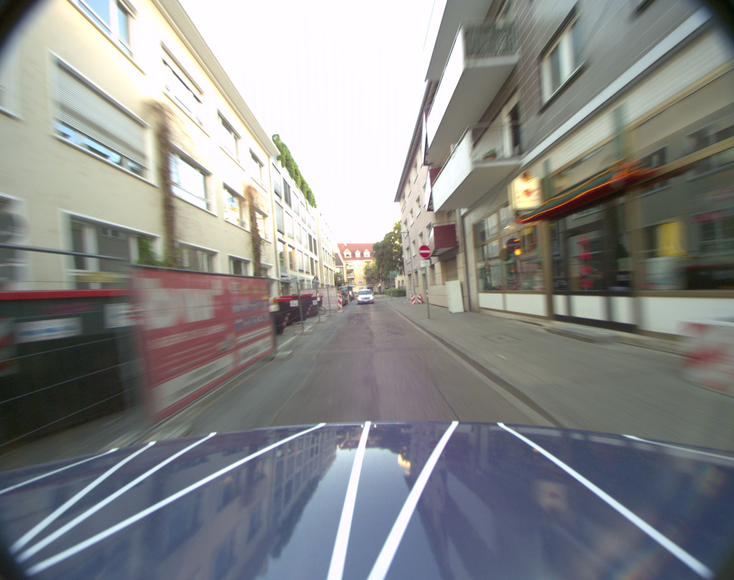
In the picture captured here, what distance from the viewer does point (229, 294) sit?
458 cm

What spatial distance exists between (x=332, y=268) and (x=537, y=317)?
4860 centimetres

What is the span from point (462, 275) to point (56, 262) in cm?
1296

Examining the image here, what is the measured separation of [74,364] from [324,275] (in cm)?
4096

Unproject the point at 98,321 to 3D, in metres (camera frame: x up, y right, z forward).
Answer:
(-0.35, -3.30, 3.14)

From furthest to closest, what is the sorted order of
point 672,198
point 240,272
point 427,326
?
point 240,272
point 427,326
point 672,198

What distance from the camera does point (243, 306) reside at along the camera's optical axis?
4.98 m

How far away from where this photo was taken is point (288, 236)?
81.6ft

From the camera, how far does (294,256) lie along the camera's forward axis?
1054 inches

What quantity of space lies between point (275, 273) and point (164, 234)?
11.1 meters

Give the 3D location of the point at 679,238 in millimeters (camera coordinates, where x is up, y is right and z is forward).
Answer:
(872, 4943, 4098)

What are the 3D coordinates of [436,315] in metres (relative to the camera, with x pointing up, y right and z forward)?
(-1.14, 3.37, 12.84)

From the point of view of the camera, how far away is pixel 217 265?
12.7 meters

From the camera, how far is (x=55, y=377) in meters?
2.95

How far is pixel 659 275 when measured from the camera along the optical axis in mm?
4037

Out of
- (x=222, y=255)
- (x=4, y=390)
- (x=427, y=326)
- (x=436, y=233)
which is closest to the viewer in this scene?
(x=4, y=390)

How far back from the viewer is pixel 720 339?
274 centimetres

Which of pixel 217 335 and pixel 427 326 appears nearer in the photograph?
pixel 217 335

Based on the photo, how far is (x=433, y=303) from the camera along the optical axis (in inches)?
686

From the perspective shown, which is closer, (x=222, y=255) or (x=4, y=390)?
(x=4, y=390)

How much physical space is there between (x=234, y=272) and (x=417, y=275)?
14.9m

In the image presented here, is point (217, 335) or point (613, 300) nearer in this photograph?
point (217, 335)

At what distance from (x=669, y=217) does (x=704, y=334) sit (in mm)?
1887
